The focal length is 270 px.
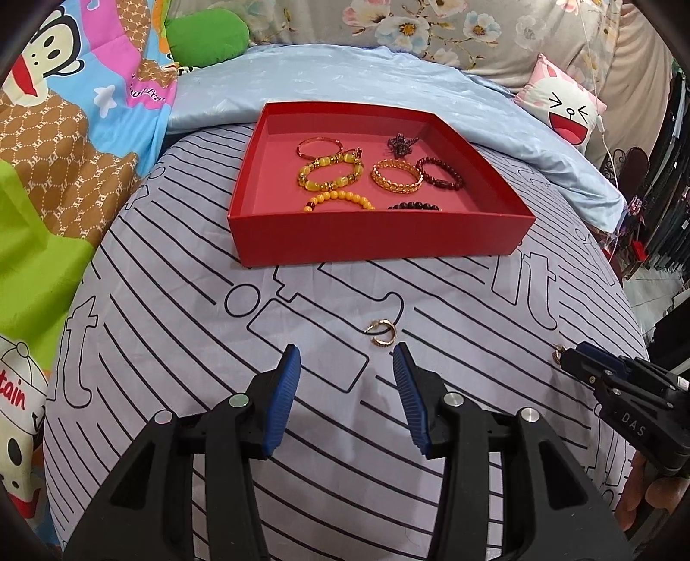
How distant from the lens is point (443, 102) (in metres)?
0.429

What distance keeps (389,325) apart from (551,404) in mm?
148

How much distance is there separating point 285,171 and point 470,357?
0.803ft

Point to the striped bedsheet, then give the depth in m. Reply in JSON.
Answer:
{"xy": [172, 311], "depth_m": 0.157}

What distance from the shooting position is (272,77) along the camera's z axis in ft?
1.354

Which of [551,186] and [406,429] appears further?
[551,186]

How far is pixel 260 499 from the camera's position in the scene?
10.1 centimetres

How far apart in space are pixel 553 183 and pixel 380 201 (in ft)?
1.556

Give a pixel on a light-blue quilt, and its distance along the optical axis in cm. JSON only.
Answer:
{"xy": [345, 73], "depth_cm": 47.1}

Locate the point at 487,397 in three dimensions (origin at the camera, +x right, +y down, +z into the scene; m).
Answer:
(0.094, 0.078, 0.146)

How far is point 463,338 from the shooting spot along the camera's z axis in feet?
0.559

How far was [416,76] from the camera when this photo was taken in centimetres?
59.5

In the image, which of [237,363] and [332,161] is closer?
[237,363]

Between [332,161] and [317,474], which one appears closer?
[317,474]

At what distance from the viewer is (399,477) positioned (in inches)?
4.55

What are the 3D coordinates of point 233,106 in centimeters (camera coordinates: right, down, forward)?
(-16.2, -25.3, 30.1)

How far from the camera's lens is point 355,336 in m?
0.164

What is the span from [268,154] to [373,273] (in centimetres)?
20.2

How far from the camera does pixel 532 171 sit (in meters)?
0.380
